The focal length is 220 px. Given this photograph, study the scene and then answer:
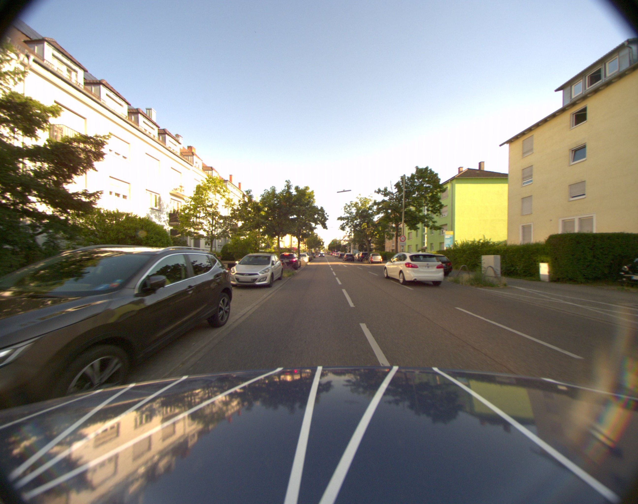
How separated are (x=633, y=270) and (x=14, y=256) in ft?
67.4

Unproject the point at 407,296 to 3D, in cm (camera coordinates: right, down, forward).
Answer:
(324, 154, 828)

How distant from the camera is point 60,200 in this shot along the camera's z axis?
6187 mm

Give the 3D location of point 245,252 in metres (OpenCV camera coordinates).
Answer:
(-9.32, -0.29, 27.78)

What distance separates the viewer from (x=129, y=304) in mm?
2524

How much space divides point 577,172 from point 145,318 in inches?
1016

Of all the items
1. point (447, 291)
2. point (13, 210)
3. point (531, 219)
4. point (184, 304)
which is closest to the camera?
point (184, 304)

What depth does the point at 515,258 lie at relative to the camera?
12793 millimetres

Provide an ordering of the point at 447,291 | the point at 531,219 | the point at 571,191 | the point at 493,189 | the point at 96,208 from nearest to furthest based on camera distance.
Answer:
the point at 96,208, the point at 447,291, the point at 571,191, the point at 531,219, the point at 493,189

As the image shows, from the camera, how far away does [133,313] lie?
249 centimetres

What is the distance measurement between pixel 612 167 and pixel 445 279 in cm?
1618

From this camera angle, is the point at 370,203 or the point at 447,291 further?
the point at 370,203

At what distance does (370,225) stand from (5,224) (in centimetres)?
3193

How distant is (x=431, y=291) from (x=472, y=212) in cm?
2805

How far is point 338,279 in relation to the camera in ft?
43.7

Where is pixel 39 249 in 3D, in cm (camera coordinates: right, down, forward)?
(-794, -13, 633)

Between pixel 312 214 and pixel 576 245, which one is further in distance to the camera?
pixel 312 214

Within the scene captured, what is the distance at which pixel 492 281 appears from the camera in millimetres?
10376

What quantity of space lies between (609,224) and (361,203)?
83.2ft

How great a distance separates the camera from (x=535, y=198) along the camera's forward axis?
1958 centimetres

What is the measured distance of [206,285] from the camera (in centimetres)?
407

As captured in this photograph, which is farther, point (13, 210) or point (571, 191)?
point (571, 191)

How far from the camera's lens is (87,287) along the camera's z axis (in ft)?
11.4
